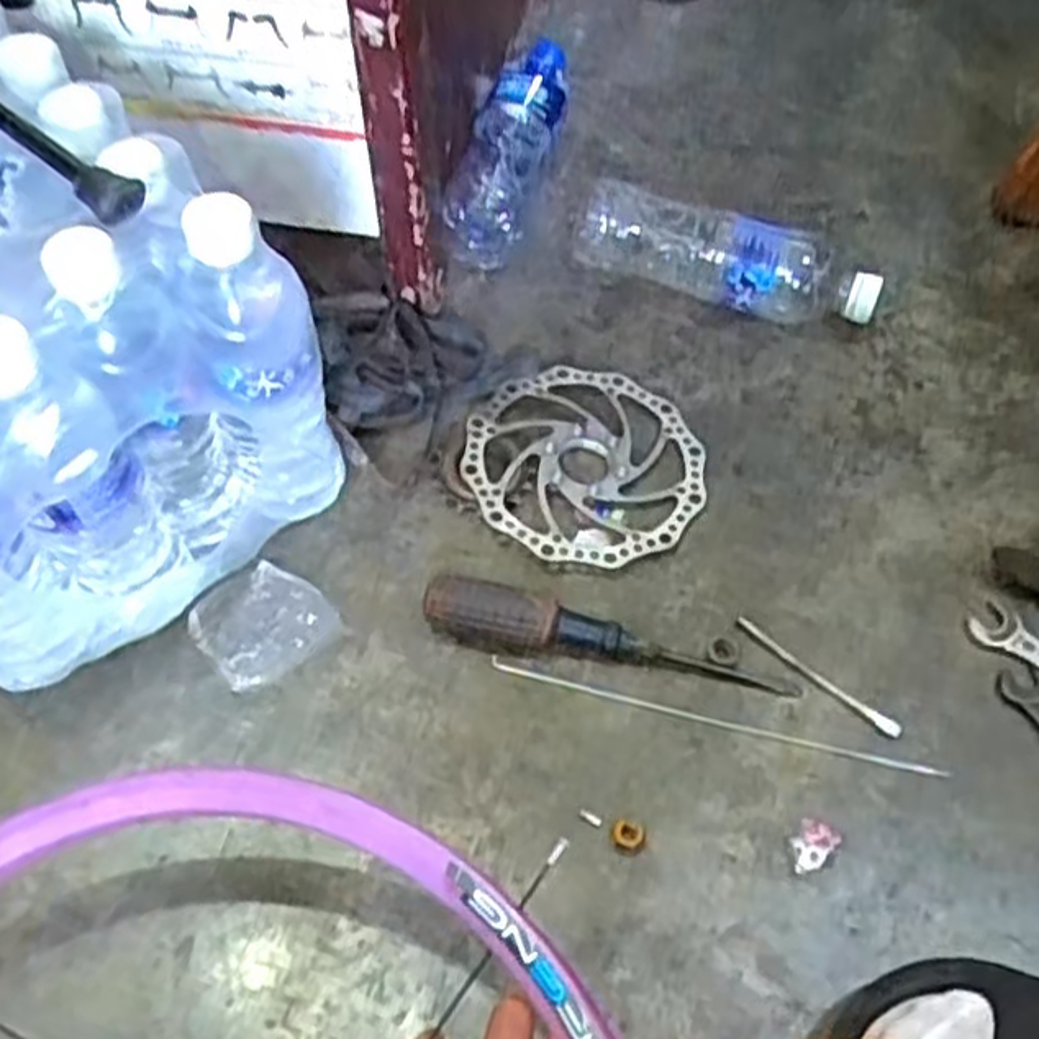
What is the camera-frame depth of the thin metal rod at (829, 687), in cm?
59.7
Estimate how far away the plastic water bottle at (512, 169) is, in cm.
80.4
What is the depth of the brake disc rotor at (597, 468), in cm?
67.2
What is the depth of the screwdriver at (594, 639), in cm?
59.2
